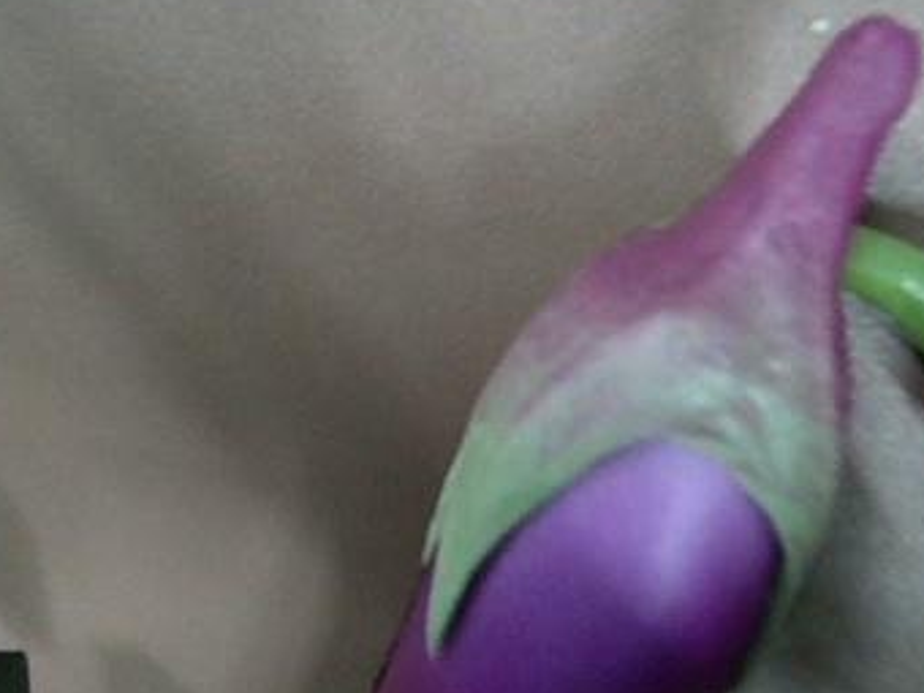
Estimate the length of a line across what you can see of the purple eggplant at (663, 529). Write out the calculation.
True size ≈ 3.2 cm
Edges: (464, 448), (791, 581)
Size in pixels = √((791 - 464)² + (581 - 448)²) = 353 px
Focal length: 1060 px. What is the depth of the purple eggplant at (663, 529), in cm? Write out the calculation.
Distance = focal length × true size / size in pixels = 1060 × 3.2 / 353 = 9.6 cm
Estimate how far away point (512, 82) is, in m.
0.119
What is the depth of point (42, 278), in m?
0.139
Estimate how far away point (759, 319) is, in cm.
9.2
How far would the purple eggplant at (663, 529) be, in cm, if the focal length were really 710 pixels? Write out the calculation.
Distance = focal length × true size / size in pixels = 710 × 3.2 / 353 = 6.4 cm
